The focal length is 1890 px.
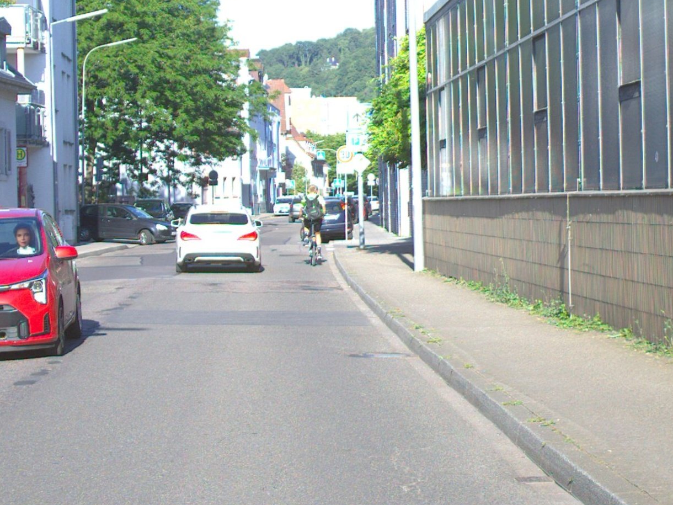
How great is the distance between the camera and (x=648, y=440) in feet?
35.7

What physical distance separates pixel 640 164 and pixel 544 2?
548 cm

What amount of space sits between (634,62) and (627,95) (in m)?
0.51

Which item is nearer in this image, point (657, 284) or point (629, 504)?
point (629, 504)

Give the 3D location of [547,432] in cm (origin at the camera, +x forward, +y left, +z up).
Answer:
(1154, -129, -109)

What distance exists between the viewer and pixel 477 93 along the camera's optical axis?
98.1 feet

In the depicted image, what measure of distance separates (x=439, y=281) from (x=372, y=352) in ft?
39.5

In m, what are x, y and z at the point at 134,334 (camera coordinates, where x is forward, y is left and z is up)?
(21.32, 2.26, -0.91)

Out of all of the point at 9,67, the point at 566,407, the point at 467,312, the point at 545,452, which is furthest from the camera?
the point at 9,67

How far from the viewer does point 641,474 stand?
9.62 m

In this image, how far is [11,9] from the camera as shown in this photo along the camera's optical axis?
2255 inches

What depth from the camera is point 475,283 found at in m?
29.6

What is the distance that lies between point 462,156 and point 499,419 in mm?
18745

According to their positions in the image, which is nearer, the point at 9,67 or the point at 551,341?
the point at 551,341

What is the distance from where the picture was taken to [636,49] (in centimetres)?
1793

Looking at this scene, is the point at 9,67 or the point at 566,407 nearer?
the point at 566,407

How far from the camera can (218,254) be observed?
3839 centimetres

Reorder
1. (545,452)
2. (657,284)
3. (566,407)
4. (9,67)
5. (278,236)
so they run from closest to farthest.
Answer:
(545,452) < (566,407) < (657,284) < (278,236) < (9,67)

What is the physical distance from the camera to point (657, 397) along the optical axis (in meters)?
13.1

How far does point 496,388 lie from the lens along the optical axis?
46.9 ft

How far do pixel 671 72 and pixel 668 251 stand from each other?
1541 millimetres

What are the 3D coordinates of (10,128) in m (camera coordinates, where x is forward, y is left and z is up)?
(50.43, 8.69, 3.27)

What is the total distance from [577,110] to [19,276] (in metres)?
6.54
